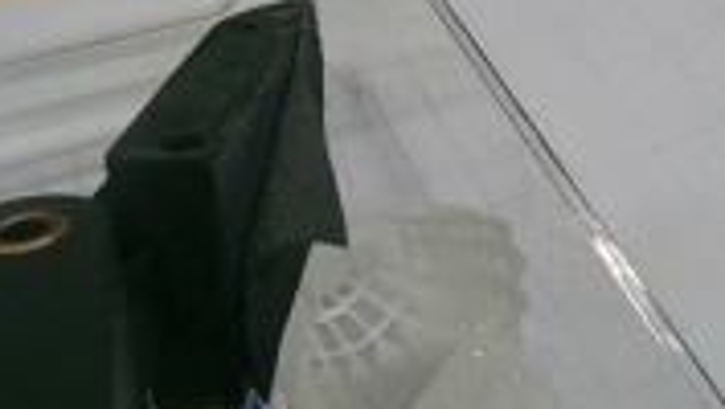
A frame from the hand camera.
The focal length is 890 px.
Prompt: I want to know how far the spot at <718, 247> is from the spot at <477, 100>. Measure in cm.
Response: roughly 10.3 cm

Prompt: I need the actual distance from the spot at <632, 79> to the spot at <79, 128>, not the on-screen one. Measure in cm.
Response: roughly 18.1 cm

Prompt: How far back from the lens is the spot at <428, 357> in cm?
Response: roughly 19.3 cm

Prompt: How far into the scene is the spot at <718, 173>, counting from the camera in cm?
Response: roughly 27.5 cm

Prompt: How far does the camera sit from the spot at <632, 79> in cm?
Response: roughly 30.0 cm

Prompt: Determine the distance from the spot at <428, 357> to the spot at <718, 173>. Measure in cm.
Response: roughly 13.7 cm

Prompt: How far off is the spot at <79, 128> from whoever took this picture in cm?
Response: roughly 28.9 cm

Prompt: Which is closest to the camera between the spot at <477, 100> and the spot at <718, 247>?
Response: the spot at <477, 100>

